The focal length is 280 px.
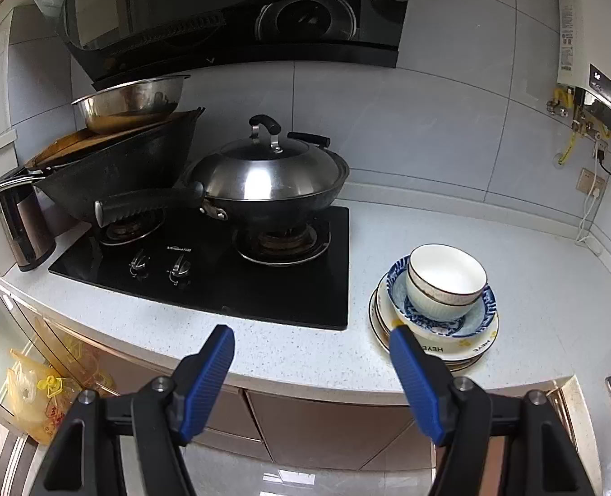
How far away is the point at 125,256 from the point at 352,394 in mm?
558

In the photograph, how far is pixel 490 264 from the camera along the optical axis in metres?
0.565

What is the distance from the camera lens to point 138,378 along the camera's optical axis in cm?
44.1

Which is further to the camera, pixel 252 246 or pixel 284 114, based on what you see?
pixel 284 114

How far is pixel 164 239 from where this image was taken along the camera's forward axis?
1.973ft

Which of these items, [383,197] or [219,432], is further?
[383,197]

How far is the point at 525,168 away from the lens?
0.647 metres

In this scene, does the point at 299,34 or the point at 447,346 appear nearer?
the point at 447,346

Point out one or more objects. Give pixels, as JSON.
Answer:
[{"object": "black glass gas hob", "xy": [271, 285]}]

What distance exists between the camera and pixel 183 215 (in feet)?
2.280

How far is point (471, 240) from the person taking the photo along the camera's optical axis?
65.3 centimetres

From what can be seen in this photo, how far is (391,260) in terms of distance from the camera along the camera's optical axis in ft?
1.857

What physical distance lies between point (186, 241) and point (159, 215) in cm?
16.6

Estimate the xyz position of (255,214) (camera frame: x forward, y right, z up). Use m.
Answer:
(0.428, -0.079, 0.053)

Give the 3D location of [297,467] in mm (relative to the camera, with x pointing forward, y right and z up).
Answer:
(833, -40, -859)

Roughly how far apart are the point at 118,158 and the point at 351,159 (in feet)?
1.934

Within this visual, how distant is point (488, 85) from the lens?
542mm

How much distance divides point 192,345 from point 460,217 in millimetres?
786
